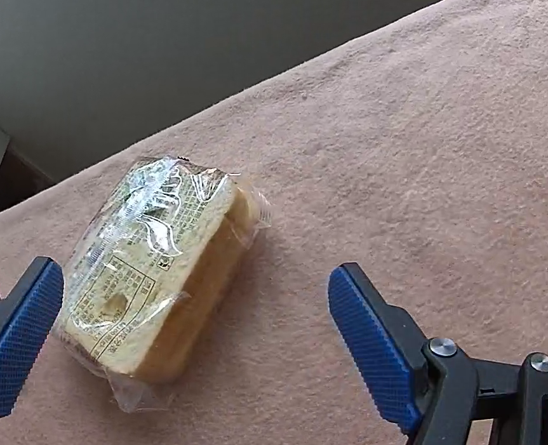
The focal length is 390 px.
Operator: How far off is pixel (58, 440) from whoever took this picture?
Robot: Around 16.8 centimeters
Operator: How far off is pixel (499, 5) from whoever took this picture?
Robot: Around 19.1 centimeters
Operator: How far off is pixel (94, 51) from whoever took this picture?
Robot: Around 59.6 centimeters
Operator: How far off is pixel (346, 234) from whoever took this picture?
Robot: Around 17.4 centimeters
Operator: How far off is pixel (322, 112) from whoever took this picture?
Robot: Around 21.2 centimeters
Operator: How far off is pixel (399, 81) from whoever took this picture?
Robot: Around 20.0 centimeters
